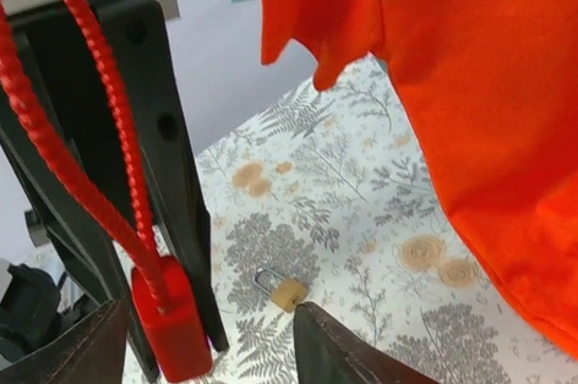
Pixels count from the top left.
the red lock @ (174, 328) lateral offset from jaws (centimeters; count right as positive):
-1.2
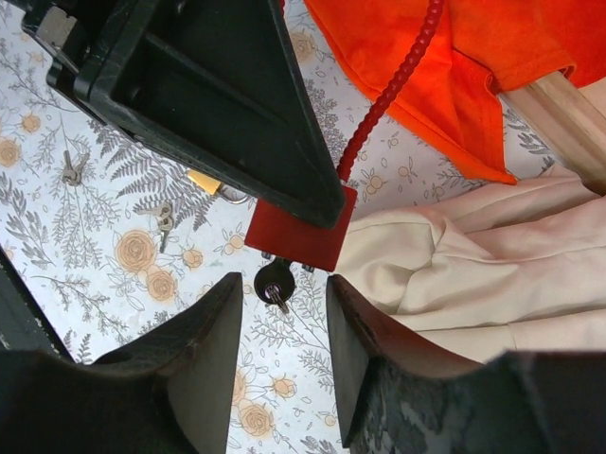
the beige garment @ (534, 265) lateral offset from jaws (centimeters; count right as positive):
15.5
